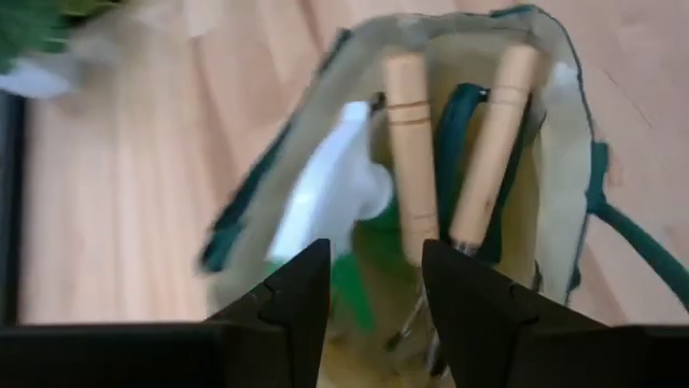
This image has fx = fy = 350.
To line the gripper up with the wooden handle at (405, 65), it needs to move 1.5 cm to the right.
For the fingertips to be even with the wooden handle at (405, 65), the arm must advance 6.5 cm.
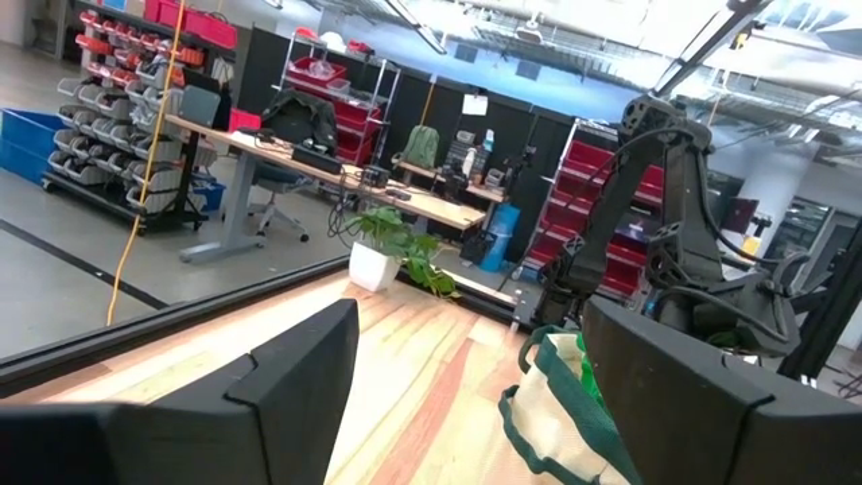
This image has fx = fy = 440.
To line the gripper up with the bag at (558, 423), it needs to move 6.4 cm to the right.
For the fingertips to be even with the bag at (558, 423), the arm must advance 11.4 cm.
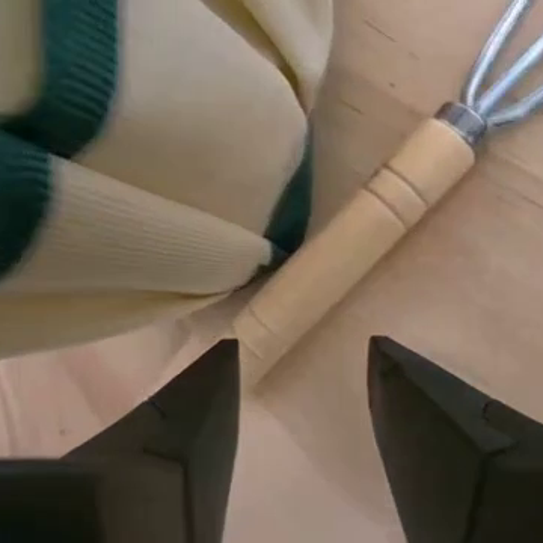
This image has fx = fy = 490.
To line the gripper up with the tool handle, it needs to move 0.8 cm to the right.
For the fingertips to be even with the tool handle, the arm must advance 2.0 cm.
